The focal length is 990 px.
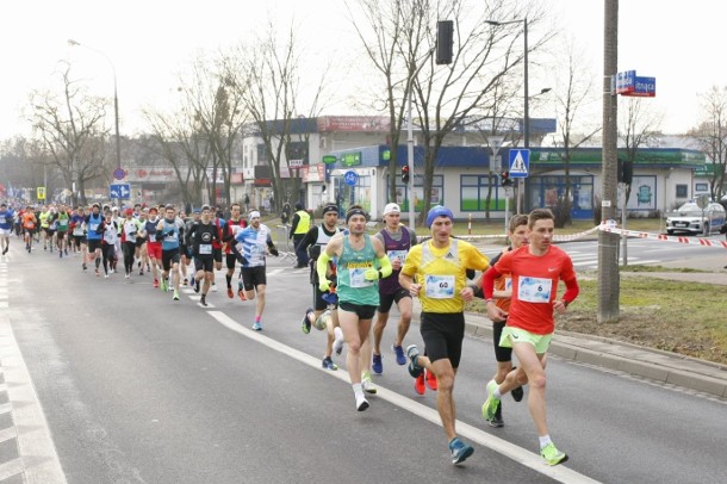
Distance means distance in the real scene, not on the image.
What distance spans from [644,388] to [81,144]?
64.0 metres

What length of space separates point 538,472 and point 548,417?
177 cm

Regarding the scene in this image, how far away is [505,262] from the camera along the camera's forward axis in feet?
23.0

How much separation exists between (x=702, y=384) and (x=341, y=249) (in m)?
3.72

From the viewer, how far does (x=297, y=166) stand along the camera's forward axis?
46.1 m

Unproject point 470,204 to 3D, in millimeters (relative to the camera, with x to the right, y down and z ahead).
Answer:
(6356, -2235, 59326)

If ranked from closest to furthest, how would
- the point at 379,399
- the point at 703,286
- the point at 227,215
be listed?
the point at 379,399
the point at 703,286
the point at 227,215

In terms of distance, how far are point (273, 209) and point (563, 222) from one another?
3406cm

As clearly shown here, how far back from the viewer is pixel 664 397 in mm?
9131

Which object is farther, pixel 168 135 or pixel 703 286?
pixel 168 135

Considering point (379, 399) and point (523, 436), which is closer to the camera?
point (523, 436)

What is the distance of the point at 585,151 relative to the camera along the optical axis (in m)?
58.5

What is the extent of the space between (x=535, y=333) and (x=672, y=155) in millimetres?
56578

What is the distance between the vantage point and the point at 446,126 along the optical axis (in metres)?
41.0

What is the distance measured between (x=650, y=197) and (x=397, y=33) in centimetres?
2704

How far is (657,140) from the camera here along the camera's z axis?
3085 inches

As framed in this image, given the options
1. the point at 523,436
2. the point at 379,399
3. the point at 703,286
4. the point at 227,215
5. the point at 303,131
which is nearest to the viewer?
the point at 523,436

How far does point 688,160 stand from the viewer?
61.0 m

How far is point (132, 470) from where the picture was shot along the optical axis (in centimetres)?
639

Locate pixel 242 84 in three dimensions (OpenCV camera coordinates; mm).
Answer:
(-6681, -8718, 54993)

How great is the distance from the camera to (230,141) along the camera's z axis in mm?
63249

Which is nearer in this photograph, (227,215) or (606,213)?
(606,213)

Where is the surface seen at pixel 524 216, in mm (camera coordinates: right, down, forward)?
(1382, -219, 8525)
